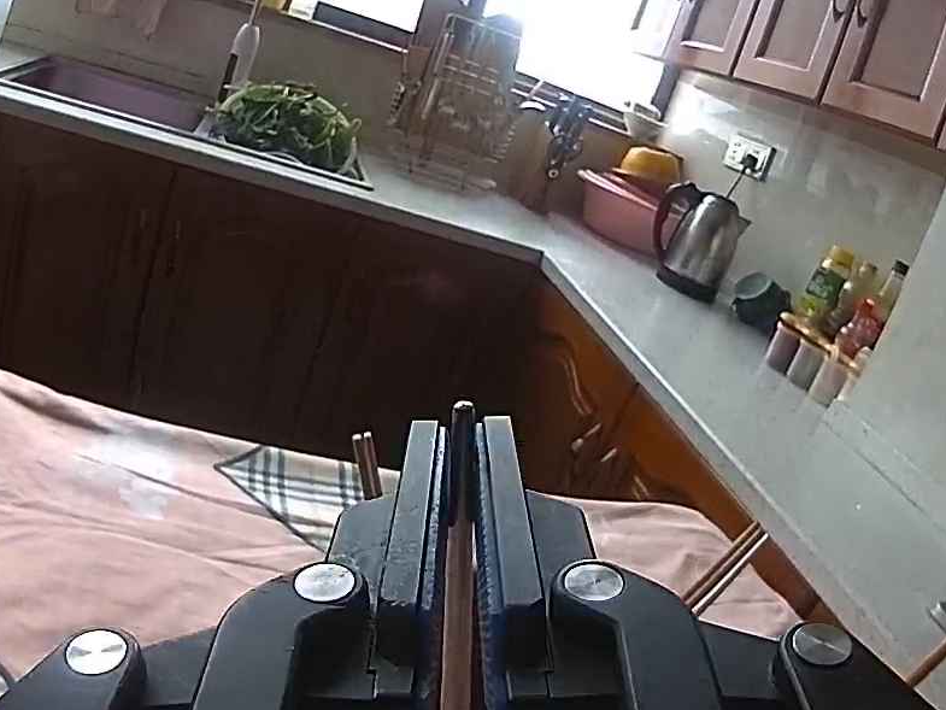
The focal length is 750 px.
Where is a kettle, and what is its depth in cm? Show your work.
Pixel: (698, 256)
Opposite edges: (654, 221), (732, 257)
Size in the image = √((732 − 654)² + (257 − 221)²) = 86 px
Real size ≈ 19.3 cm
Depth = focal length × real size / size in the image = 750 × 19.3 / 86 = 168.3 cm
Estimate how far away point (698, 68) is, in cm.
158.3
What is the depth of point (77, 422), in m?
0.538
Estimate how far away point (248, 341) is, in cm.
140.4
